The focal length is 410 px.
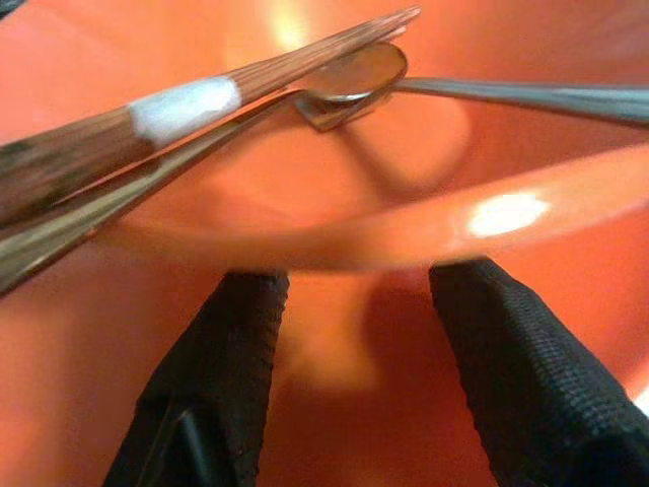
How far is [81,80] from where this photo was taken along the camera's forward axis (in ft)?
0.41

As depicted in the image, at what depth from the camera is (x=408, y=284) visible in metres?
0.10

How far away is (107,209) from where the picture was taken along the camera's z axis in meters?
0.07

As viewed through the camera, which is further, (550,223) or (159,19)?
(159,19)

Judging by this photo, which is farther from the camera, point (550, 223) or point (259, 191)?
point (259, 191)

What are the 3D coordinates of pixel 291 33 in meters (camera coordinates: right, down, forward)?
(-0.016, -0.082, 0.160)

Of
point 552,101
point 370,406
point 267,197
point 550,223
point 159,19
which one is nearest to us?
point 550,223

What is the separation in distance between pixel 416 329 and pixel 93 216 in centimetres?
7.2

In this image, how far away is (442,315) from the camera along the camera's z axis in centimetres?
9.6

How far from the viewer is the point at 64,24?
0.420 feet

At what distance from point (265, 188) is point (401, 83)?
2.24 inches

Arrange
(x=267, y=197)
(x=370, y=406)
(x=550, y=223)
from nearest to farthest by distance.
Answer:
1. (x=550, y=223)
2. (x=370, y=406)
3. (x=267, y=197)

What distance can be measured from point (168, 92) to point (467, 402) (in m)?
0.08

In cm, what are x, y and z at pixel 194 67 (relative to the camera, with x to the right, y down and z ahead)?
(-5.1, -6.5, 15.1)

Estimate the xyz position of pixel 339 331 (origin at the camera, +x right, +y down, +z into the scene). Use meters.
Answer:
(0.002, 0.022, 0.101)

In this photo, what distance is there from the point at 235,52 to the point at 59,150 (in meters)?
0.11

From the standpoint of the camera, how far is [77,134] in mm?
66

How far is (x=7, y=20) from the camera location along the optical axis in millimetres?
119

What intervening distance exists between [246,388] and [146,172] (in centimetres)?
4.2

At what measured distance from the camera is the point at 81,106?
0.12 metres

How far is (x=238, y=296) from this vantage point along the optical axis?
0.259ft

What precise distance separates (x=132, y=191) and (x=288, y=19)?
12.2 centimetres

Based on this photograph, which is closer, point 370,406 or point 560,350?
point 560,350
